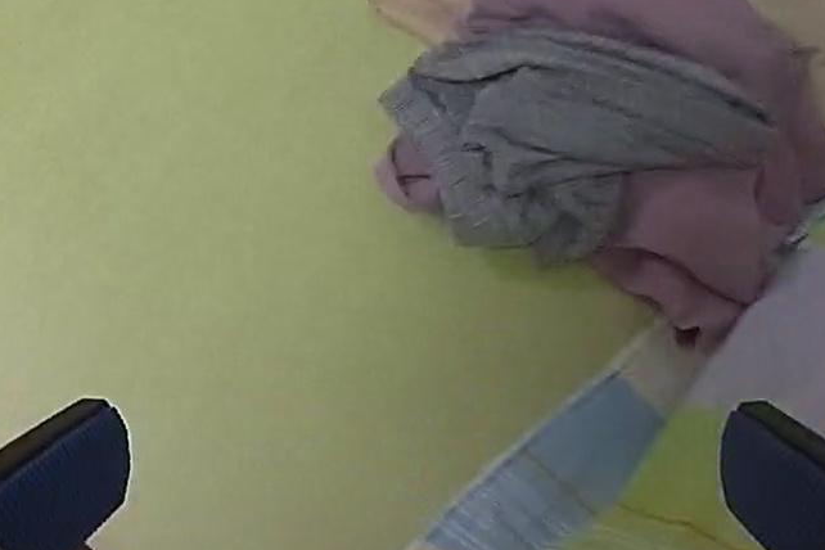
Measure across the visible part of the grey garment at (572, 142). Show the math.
Actual size ≈ 13.4 cm
Edge pixels: (548, 260), (595, 34)
Size in pixels = √((595 − 548)² + (260 − 34)²) = 231 px
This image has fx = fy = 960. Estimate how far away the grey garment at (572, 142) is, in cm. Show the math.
Distance = focal length × actual size ÷ size in pixels = 960 × 13.4 ÷ 231 = 55.7 cm
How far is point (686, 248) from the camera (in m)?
0.539
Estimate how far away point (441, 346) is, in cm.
53.1
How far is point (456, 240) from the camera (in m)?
0.558
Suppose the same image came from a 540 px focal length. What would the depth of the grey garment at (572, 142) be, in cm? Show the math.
Distance = focal length × actual size ÷ size in pixels = 540 × 13.4 ÷ 231 = 31.3 cm
